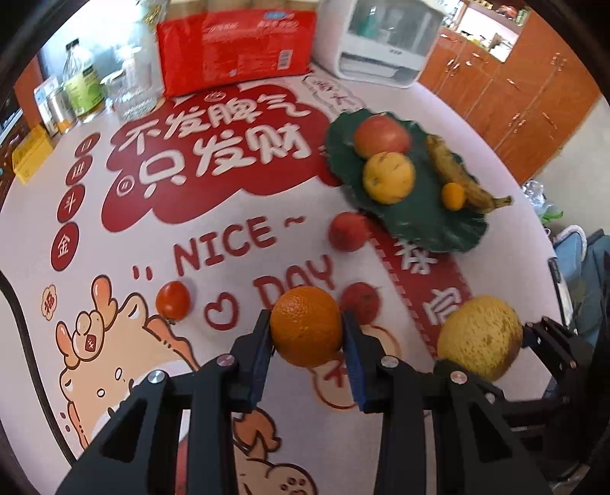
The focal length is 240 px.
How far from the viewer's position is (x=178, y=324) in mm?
160

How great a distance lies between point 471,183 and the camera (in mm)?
238

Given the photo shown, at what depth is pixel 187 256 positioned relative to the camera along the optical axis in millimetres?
183

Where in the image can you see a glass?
[132, 95]

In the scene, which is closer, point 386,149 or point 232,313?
point 232,313

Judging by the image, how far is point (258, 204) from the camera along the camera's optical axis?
216 mm

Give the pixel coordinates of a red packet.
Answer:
[236, 50]

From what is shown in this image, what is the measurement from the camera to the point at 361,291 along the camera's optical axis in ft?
0.557

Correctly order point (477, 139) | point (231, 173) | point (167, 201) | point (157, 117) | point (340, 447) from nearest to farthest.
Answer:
point (340, 447)
point (167, 201)
point (231, 173)
point (157, 117)
point (477, 139)

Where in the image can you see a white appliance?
(385, 50)

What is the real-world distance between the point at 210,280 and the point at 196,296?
1.8 cm

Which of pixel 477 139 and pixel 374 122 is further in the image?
pixel 477 139

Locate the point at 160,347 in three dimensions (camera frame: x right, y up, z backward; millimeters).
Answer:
(-112, -70, -149)

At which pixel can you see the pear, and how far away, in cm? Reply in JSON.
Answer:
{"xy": [479, 338], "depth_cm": 10.8}

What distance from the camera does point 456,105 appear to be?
1.273 m

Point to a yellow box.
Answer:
(32, 158)

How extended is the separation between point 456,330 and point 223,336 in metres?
0.166

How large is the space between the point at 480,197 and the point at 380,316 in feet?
0.675

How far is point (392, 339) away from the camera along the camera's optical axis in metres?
0.183

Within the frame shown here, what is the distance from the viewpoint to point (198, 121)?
26.0 cm

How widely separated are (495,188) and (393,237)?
0.328 meters

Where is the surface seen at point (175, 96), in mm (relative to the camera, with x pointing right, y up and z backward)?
(-221, 278, -287)
